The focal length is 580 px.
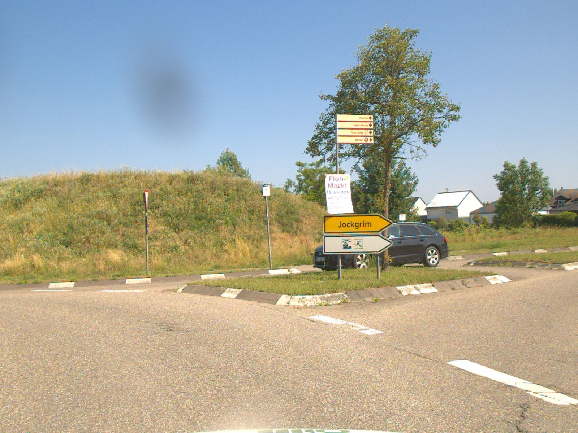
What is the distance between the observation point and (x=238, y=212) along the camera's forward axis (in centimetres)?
2913

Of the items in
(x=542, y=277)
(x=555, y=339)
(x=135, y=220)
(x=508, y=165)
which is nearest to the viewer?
(x=555, y=339)

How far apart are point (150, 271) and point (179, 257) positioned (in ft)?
17.2

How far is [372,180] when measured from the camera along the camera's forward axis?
43.8m

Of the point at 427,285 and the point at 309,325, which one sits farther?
the point at 427,285

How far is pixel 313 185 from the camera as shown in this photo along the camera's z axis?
5312 cm

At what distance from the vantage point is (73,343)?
22.7 ft

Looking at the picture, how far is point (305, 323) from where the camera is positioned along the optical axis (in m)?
8.44

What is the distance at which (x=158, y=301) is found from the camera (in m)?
11.0

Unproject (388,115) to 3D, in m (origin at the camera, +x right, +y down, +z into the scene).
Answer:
(2.26, -2.20, 13.36)

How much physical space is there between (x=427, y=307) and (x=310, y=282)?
117 inches

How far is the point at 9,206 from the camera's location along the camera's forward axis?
30.5 metres

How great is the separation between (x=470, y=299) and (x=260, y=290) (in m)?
3.85

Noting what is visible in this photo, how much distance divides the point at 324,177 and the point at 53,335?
45.1m

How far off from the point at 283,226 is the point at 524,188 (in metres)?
27.3

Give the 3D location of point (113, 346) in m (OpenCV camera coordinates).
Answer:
(-2.04, 1.44, 6.72)

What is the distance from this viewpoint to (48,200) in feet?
97.8

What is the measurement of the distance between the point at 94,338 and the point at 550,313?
674 centimetres

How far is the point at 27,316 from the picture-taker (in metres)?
9.30

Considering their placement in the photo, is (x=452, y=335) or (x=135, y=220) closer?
(x=452, y=335)

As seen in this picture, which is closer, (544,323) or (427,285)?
(544,323)

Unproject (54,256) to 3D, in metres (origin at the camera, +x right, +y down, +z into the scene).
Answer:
(-10.03, 1.62, 24.64)

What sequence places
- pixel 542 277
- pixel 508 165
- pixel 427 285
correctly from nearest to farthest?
1. pixel 427 285
2. pixel 542 277
3. pixel 508 165
